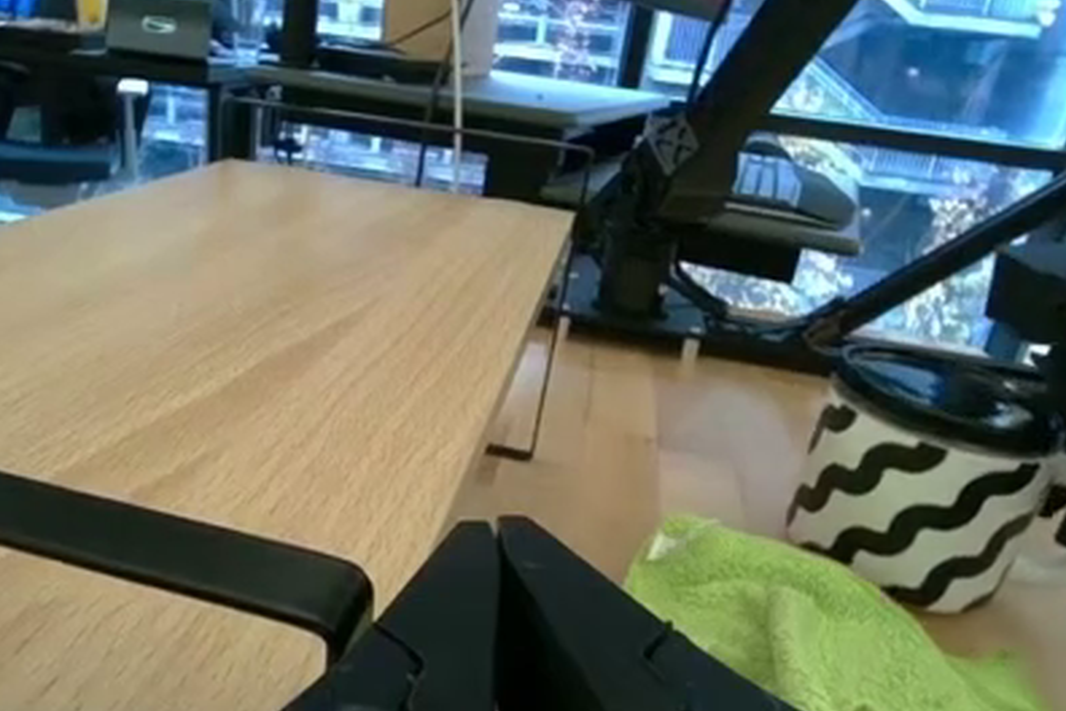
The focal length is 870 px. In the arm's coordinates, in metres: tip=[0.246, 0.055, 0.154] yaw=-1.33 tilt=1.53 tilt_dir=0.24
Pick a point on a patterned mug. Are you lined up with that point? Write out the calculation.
Patterned mug: pixel (916, 478)
Where the gripper would land, going straight down: (470, 690)
Gap right in the picture ≈ 0.230 m
Gap up in the picture ≈ 0.260 m
Picture right, in the arm's axes = (cos(yaw), sin(yaw)) = (cos(-1.33), sin(-1.33)) = (0.238, -0.971)
Picture up, in the arm's axes = (-sin(yaw), cos(yaw)) = (0.971, 0.238)
Move = gap right · picture right + gap up · picture up = 0.230 · (0.238, -0.971) + 0.260 · (0.971, 0.238) = (0.307, -0.161) m
New position = tip + move = (0.246, 0.055) + (0.307, -0.161) = (0.553, -0.106) m
Distance to move = √(0.307² + (-0.161)²) = 0.347 m
Lined up (within 0.02 m)? 0.347 ≥ 0.02, so no
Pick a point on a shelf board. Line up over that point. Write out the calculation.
Shelf board: pixel (87, 348)
Where the gripper would land, going straight down: (470, 690)
Gap right in the picture ≈ -0.091 m
Gap up in the picture ≈ 0.112 m
Picture right, in the arm's axes = (cos(yaw), sin(yaw)) = (cos(-1.33), sin(-1.33)) = (0.238, -0.971)
Picture up, in the arm's axes = (-sin(yaw), cos(yaw)) = (0.971, 0.238)
Move = gap right · picture right + gap up · picture up = -0.091 · (0.238, -0.971) + 0.112 · (0.971, 0.238) = (0.087, 0.115) m
New position = tip + move = (0.246, 0.055) + (0.087, 0.115) = (0.333, 0.170) m
Distance to move = √(0.087² + 0.115²) = 0.144 m
Lined up before moving (within 0.02 m)? 0.144 ≥ 0.02, so no
